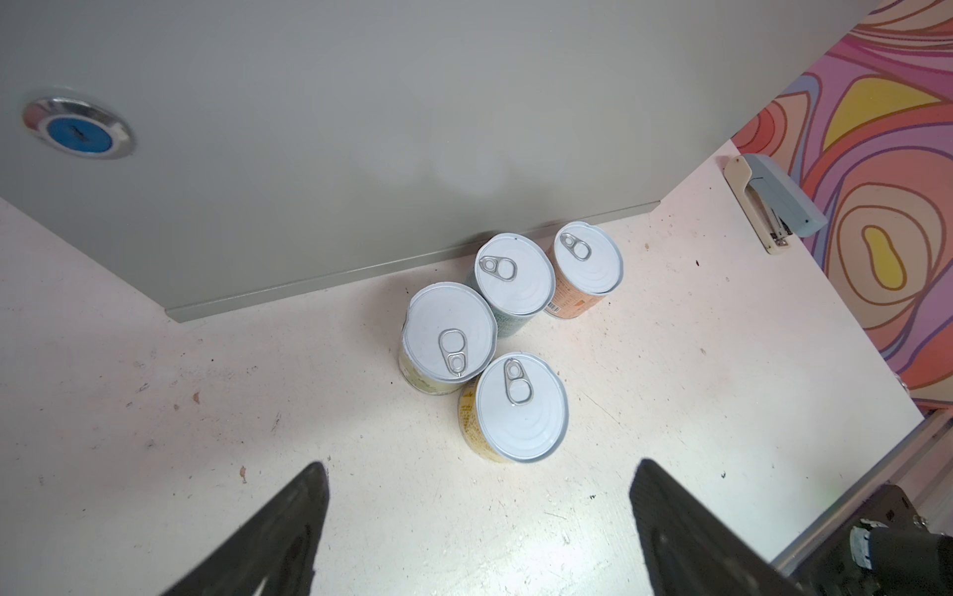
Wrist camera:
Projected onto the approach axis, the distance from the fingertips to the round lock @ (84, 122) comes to 7.6 centimeters.
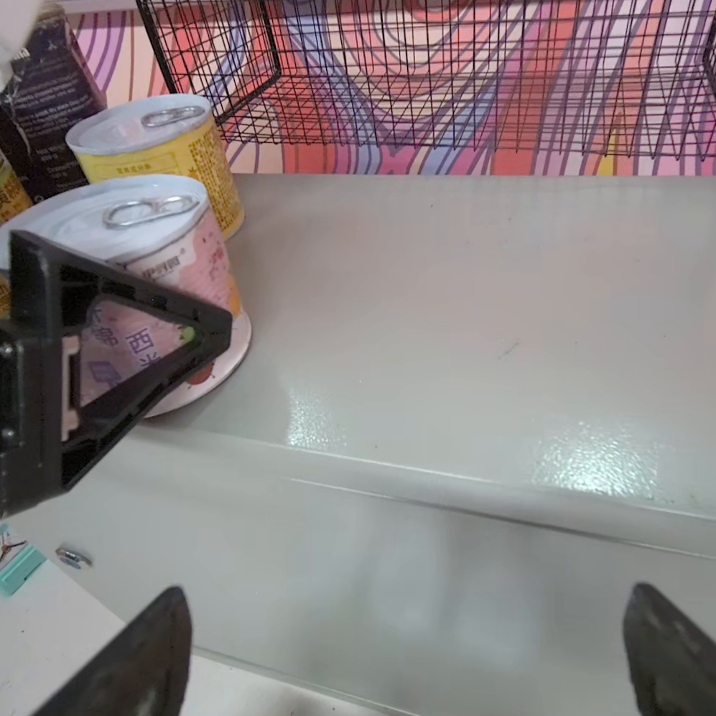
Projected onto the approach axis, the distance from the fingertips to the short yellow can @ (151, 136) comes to 20.4 centimeters.
